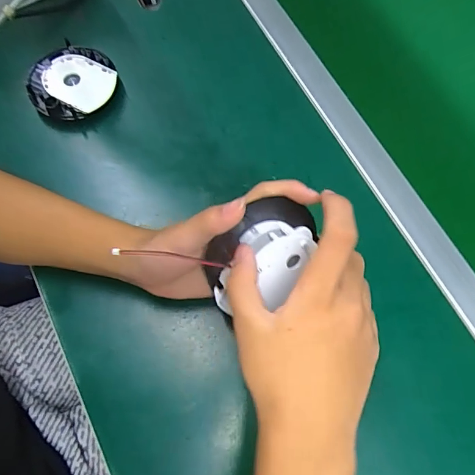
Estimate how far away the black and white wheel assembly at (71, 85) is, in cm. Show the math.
Edges: (27, 80), (118, 80)
Real span ≈ 10.2 cm
Span in the image = 118 - 27 = 91 px
Focal length ≈ 410 px
Depth = focal length × real span / span in the image = 410 × 10.2 / 91 = 46.0 cm
